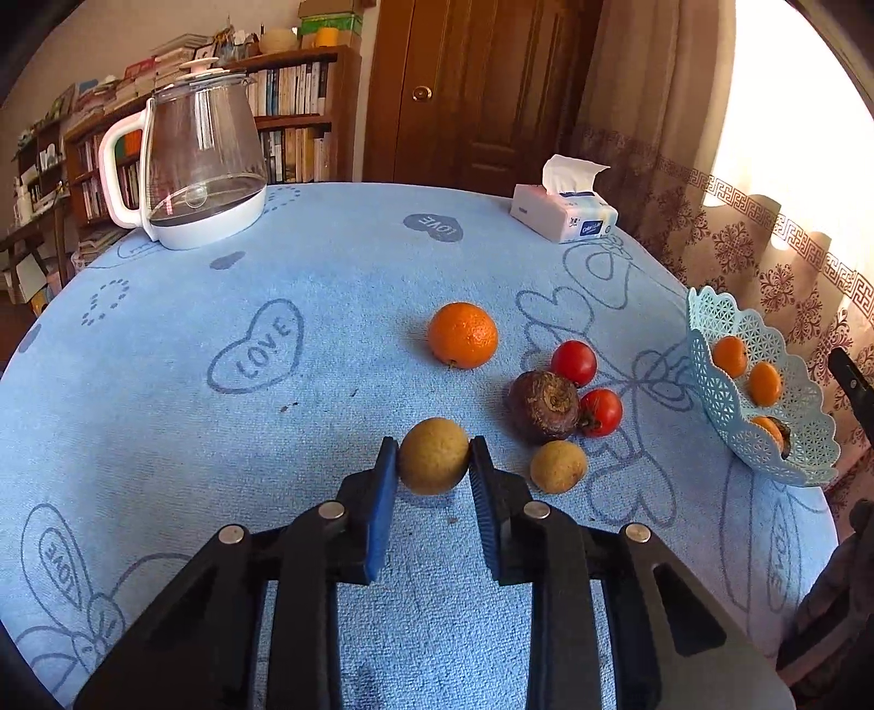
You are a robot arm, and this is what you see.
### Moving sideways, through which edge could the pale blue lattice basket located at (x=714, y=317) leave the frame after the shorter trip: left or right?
right

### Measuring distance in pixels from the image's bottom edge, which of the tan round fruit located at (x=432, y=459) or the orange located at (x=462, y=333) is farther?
the orange

